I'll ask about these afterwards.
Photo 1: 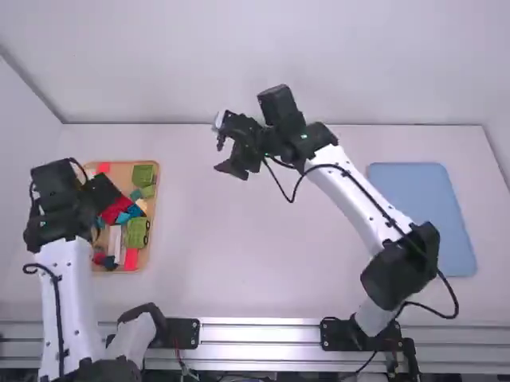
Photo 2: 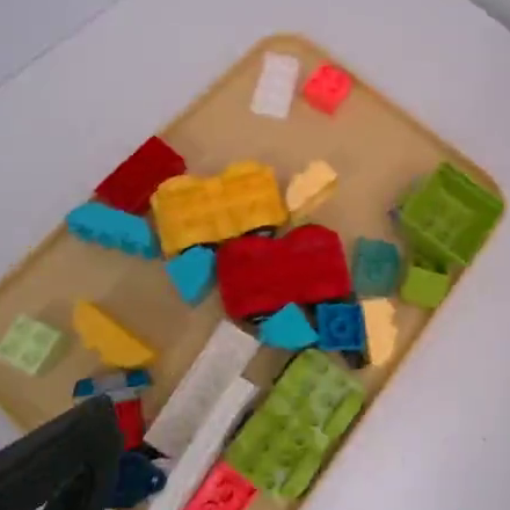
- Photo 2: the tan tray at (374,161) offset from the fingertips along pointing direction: 323 millimeters.
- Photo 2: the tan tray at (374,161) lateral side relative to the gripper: Right.
